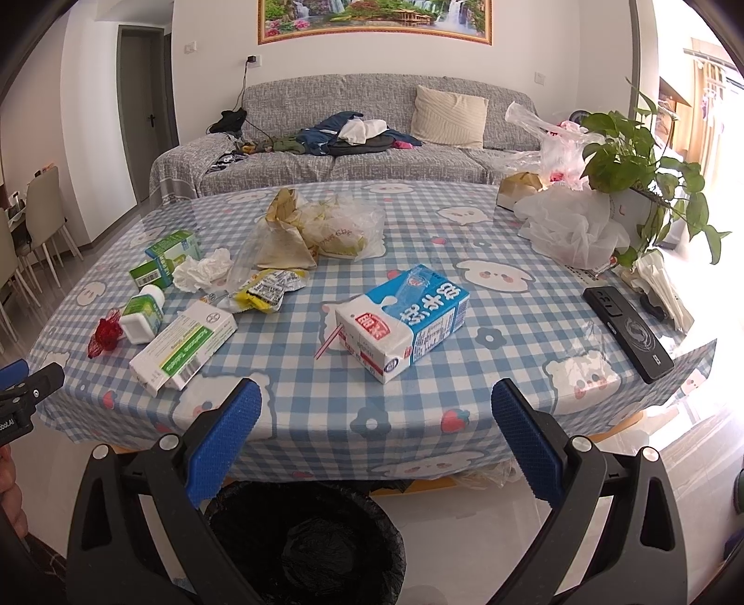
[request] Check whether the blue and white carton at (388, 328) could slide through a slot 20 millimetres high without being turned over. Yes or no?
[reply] no
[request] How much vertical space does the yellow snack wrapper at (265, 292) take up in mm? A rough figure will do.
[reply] around 29 millimetres
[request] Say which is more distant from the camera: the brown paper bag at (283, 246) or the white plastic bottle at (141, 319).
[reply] the brown paper bag
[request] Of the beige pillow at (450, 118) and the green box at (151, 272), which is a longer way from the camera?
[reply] the beige pillow
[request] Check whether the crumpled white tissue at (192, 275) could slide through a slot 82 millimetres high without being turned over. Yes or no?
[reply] yes
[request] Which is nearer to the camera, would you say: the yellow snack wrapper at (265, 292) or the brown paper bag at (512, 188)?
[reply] the yellow snack wrapper
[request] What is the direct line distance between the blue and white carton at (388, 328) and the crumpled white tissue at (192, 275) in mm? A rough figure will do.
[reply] around 256 millimetres
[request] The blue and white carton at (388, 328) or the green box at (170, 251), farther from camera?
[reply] the green box
